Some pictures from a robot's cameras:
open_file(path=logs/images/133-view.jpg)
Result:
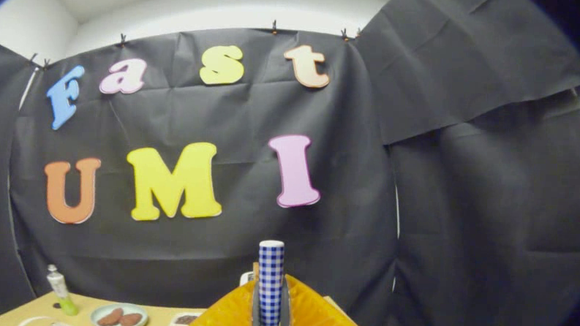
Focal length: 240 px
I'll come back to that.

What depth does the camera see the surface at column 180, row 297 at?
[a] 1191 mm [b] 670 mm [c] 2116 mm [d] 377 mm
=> [b] 670 mm
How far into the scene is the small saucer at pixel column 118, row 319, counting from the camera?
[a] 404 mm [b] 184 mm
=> [a] 404 mm
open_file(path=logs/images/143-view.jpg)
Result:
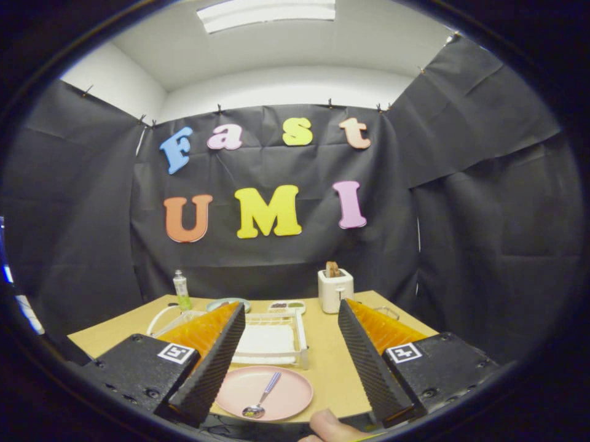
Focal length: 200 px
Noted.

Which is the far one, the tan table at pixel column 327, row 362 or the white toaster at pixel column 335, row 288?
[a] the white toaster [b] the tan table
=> [a] the white toaster
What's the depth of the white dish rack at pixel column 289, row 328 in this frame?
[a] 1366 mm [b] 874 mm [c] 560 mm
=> [c] 560 mm
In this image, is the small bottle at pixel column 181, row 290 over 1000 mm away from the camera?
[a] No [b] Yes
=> [a] No
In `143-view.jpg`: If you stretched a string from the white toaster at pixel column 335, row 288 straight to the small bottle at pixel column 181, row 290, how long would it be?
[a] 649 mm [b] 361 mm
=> [a] 649 mm
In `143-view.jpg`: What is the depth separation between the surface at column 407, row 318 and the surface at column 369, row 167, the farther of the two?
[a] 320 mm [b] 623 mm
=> [b] 623 mm
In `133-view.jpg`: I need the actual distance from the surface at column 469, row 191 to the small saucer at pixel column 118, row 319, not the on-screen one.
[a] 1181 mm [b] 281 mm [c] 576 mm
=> [a] 1181 mm
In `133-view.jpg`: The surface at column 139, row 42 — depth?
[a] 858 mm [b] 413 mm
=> [a] 858 mm
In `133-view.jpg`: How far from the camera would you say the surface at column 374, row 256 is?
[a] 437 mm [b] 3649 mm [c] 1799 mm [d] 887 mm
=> [d] 887 mm
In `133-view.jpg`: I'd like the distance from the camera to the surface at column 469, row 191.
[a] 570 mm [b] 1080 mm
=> [a] 570 mm
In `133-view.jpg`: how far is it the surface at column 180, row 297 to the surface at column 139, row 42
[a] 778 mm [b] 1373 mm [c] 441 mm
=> [b] 1373 mm
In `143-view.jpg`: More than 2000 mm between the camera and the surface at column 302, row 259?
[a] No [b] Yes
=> [a] No
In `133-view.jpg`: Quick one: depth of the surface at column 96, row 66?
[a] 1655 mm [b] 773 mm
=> [b] 773 mm
